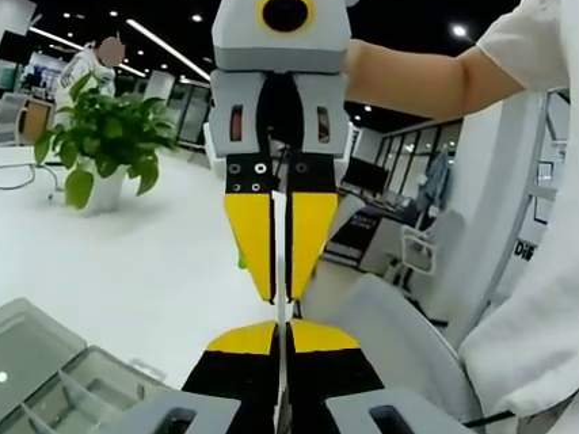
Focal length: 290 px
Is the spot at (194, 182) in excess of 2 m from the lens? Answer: No
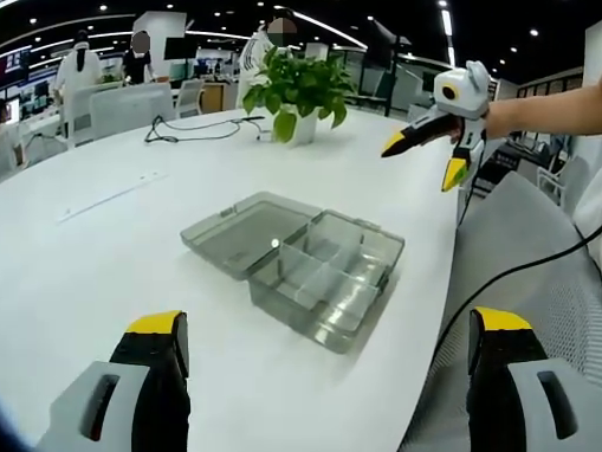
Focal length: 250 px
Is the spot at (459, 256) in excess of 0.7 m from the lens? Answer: No
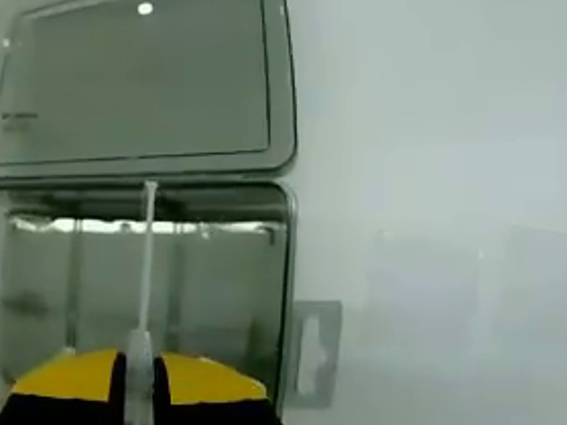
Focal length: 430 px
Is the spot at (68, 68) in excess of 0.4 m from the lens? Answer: No
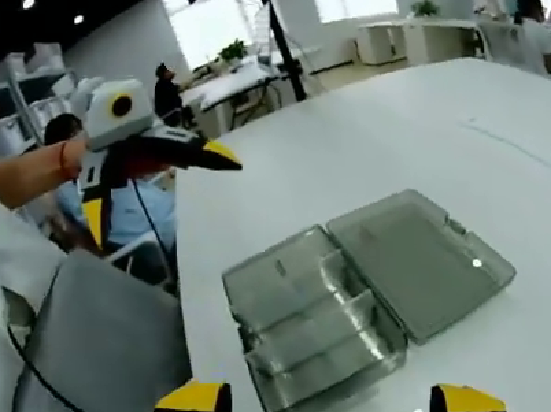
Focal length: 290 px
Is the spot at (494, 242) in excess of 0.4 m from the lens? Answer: No
